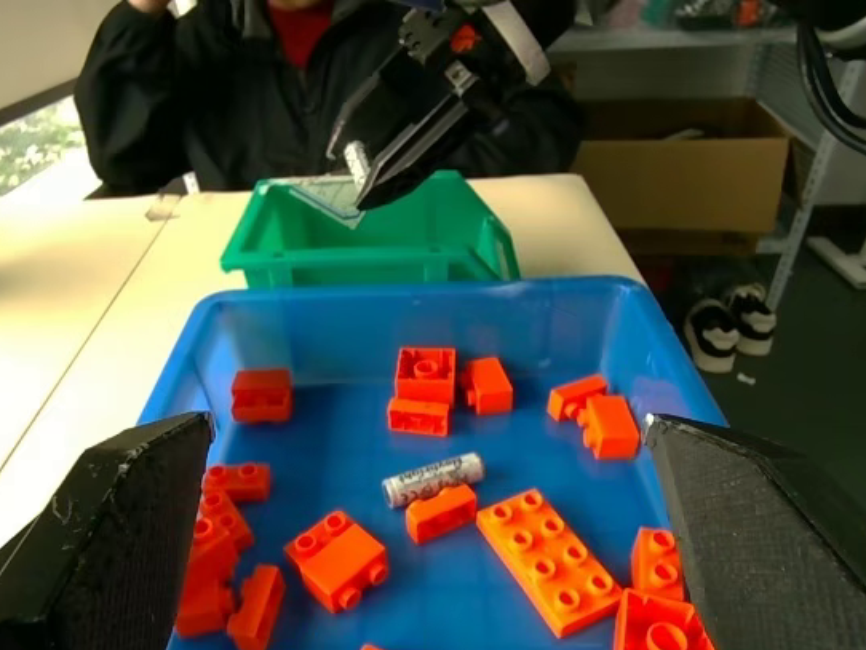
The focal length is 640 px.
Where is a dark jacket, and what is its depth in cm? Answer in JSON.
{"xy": [182, 95], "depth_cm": 81.0}
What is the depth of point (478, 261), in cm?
33.5
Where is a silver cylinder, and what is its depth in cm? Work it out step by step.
Position in the image: (432, 478)
Edge pixels: (386, 495), (483, 463)
Span in the image = sqrt((483 - 386)^2 + (495 - 463)^2) = 102 px
Real span: about 4.6 cm
Depth = focal length * real span / span in the image = 640 * 4.6 / 102 = 28.9 cm
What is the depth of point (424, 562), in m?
0.260
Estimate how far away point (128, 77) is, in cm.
78.0
